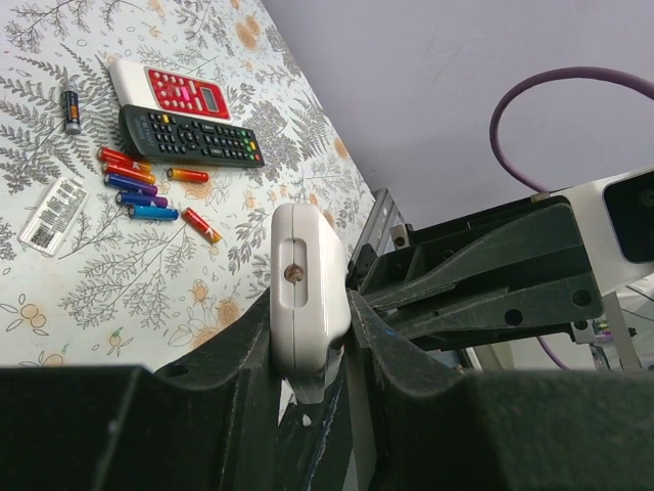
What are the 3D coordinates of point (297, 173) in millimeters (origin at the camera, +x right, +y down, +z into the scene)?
(-30, -107, 567)

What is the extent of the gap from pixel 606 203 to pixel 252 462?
0.675 feet

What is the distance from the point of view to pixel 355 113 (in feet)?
2.424

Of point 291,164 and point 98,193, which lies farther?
point 291,164

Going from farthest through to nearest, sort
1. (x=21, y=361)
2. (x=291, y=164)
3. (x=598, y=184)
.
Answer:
(x=291, y=164), (x=21, y=361), (x=598, y=184)

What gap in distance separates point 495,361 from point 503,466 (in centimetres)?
102.0

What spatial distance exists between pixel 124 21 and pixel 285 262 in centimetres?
40.2

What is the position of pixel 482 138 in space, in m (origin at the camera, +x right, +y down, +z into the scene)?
(0.287, -0.194, 0.700)

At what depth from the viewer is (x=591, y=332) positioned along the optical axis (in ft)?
0.652

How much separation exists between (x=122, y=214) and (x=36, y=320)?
105 mm

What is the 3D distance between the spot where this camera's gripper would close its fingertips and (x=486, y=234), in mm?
95

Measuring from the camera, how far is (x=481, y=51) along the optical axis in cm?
62.7

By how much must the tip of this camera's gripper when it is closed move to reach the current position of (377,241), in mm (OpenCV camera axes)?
(106, -31, 570)

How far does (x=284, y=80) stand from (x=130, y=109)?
1.111ft

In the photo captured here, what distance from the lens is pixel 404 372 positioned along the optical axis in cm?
7.4

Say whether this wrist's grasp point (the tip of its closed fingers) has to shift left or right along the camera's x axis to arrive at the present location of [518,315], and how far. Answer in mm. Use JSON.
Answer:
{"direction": "right", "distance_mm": 96}

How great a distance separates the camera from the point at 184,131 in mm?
378

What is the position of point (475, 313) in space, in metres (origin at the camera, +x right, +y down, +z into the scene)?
(0.071, 0.029, 0.181)

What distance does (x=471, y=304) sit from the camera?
182 millimetres

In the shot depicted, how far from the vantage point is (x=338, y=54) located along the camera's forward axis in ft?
2.269

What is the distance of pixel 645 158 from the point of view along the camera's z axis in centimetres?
63.9

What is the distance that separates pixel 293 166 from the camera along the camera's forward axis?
0.564m

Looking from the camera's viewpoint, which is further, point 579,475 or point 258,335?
point 258,335

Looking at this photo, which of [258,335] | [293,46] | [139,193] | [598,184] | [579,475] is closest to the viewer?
[579,475]

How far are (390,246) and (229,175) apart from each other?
0.406 metres

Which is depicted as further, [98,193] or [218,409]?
[98,193]

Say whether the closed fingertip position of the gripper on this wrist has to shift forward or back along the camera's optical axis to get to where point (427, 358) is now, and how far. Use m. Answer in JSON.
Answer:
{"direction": "back", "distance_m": 0.066}
